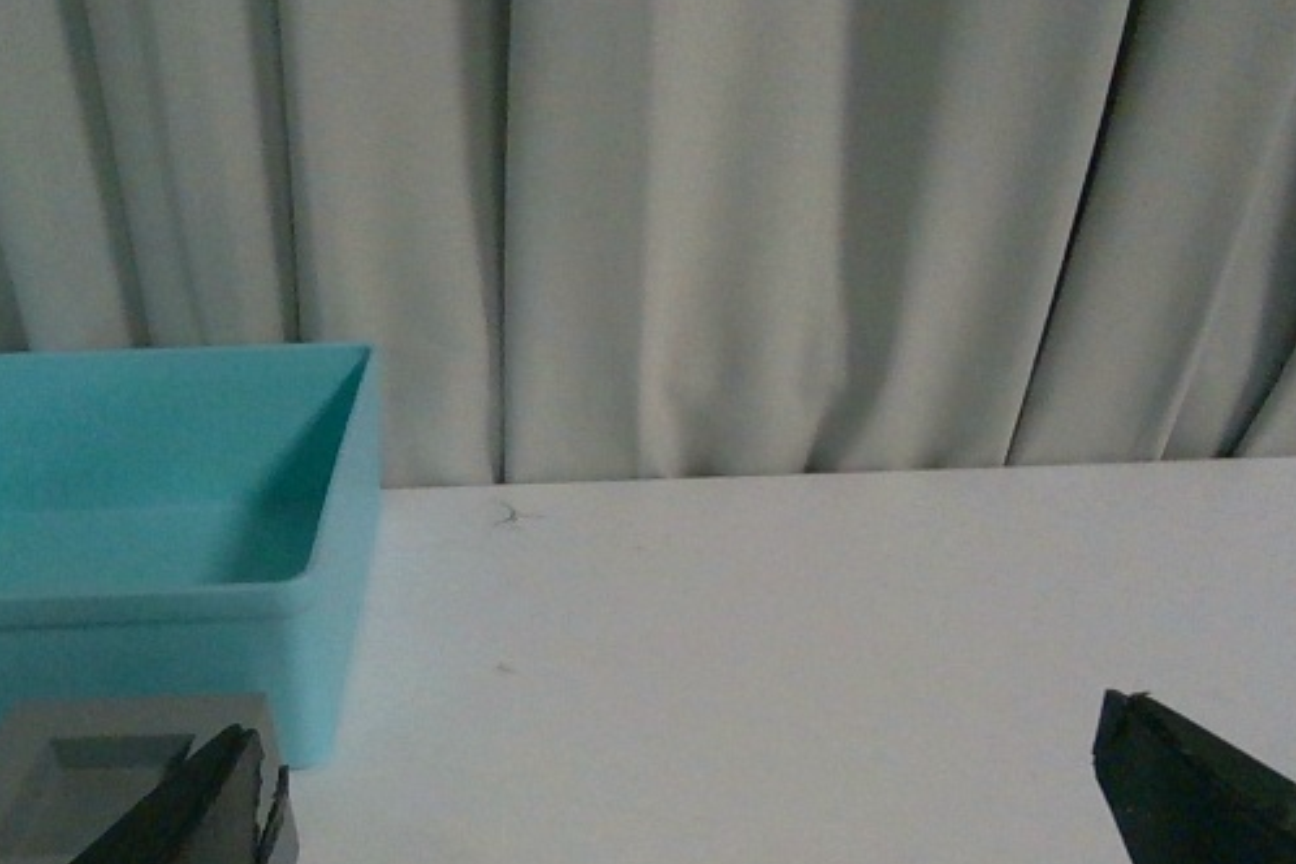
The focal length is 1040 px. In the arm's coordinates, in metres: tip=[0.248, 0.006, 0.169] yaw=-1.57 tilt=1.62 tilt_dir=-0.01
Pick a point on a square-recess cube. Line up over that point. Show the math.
Square-recess cube: pixel (63, 831)
Where the gripper would land: below the image
Error right in the image ≈ -0.174 m
Error up in the image ≈ 0.174 m
Image right, in the arm's axes = (cos(yaw), sin(yaw)) = (cos(-1.57), sin(-1.57)) = (0.001, -1.000)
Image up, in the arm's axes = (-sin(yaw), cos(yaw)) = (1.000, 0.001)
Move = error right × image right + error up × image up = -0.174 × (0.001, -1.000) + 0.174 × (1.000, 0.001) = (0.174, 0.174) m
Target = tip + move = (0.248, 0.006) + (0.174, 0.174) = (0.422, 0.180) m
Distance to move = √(0.174² + 0.174²) = 0.246 m
Lined up before the move (within 0.02 m)? 0.246 ≥ 0.02, so no
